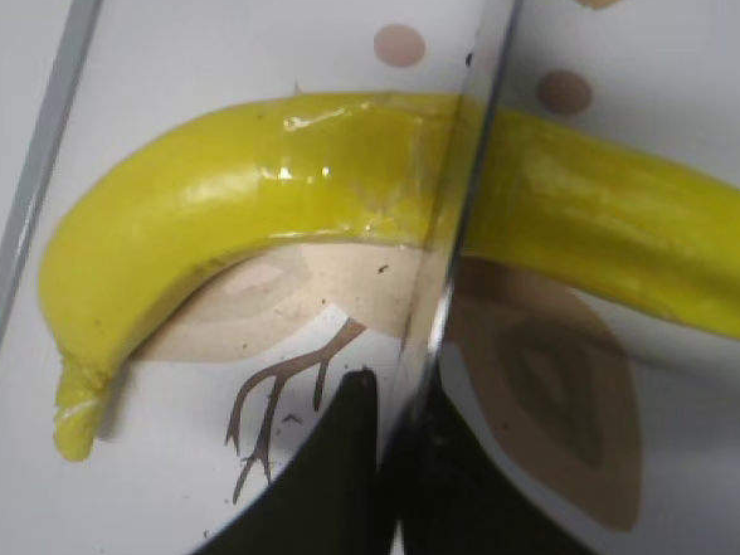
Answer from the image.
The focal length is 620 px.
Between the spot at pixel <444, 170> and the spot at pixel <336, 428>, the lens is nearest to the spot at pixel <336, 428>.
For the spot at pixel <465, 490> versus the spot at pixel <716, 145>, the deeper object is the spot at pixel <716, 145>.
Measured in 3D, the distance from the spot at pixel <456, 147> to the spot at pixel <716, 145> is 7 cm.
As far as I can tell, the spot at pixel <322, 25> is 16 cm from the camera.
Seen from the camera, the spot at pixel <266, 140> lies at a depth of 13 cm.
The distance from the spot at pixel <444, 170> to the spot at pixel <266, 140> is 4 cm.
Along the camera's viewing axis, the spot at pixel <456, 147> is 11 cm out.
